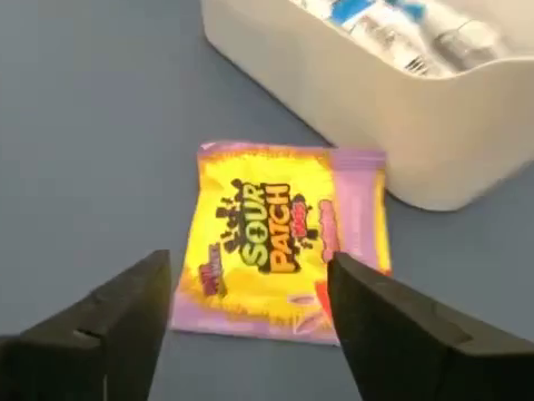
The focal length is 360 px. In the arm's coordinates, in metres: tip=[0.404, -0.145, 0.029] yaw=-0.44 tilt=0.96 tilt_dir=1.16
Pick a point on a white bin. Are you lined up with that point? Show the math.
White bin: pixel (462, 127)
Where the gripper would land if it went straight down: (249, 299)
Offset right in the picture ~ 0.068 m
Offset up in the picture ~ 0.039 m
Picture right, in the arm's axes = (cos(yaw), sin(yaw)) = (cos(-0.44), sin(-0.44)) = (0.905, -0.426)
Picture up, in the arm's axes = (-sin(yaw), cos(yaw)) = (0.426, 0.905)
Move = offset right * picture right + offset up * picture up = 0.068 * (0.905, -0.426) + 0.039 * (0.426, 0.905) = (0.078, 0.006) m
Target = tip + move = (0.404, -0.145) + (0.078, 0.006) = (0.482, -0.139) m
Length of the move = sqrt(0.078**2 + 0.006**2) = 0.078 m
Lined up (within 0.02 m)? 0.078 >= 0.02, so no
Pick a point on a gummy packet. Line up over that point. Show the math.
Gummy packet: pixel (290, 206)
Where the gripper would land if it went straight down: (249, 299)
Offset right in the picture ~ 0.018 m
Offset up in the picture ~ 0.036 m
Picture right, in the arm's axes = (cos(yaw), sin(yaw)) = (cos(-0.44), sin(-0.44)) = (0.905, -0.426)
Picture up, in the arm's axes = (-sin(yaw), cos(yaw)) = (0.426, 0.905)
Move = offset right * picture right + offset up * picture up = 0.018 * (0.905, -0.426) + 0.036 * (0.426, 0.905) = (0.032, 0.025) m
Target = tip + move = (0.404, -0.145) + (0.032, 0.025) = (0.436, -0.120) m
Length of the move = sqrt(0.032**2 + 0.025**2) = 0.041 m
Lined up already (within 0.02 m)? 0.041 >= 0.02, so no
